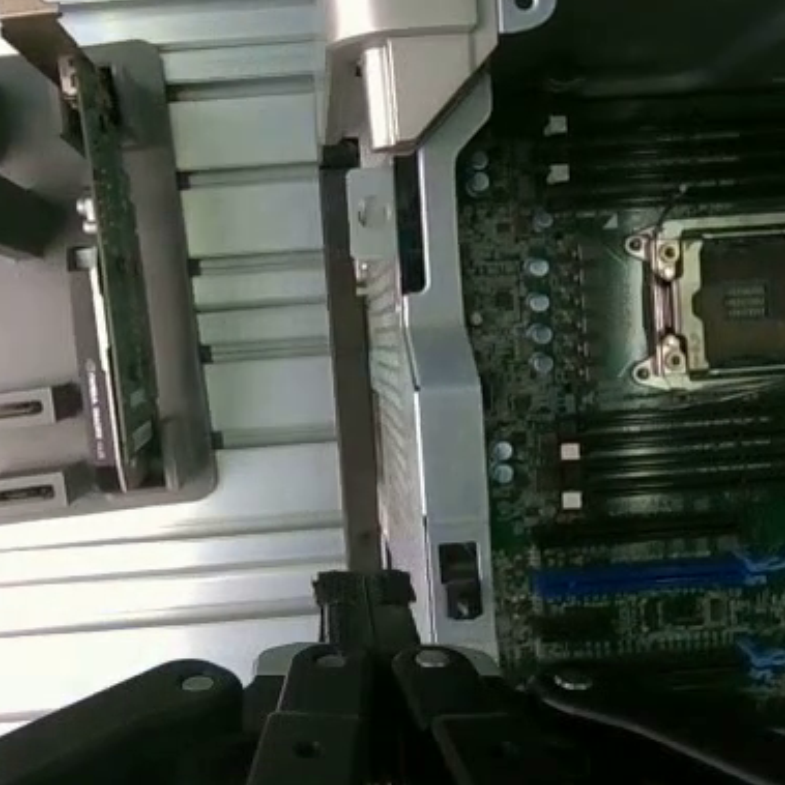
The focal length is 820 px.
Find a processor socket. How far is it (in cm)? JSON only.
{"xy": [746, 311], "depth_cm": 35.3}
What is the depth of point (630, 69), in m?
0.321
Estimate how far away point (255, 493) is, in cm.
37.0
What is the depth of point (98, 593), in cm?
37.2
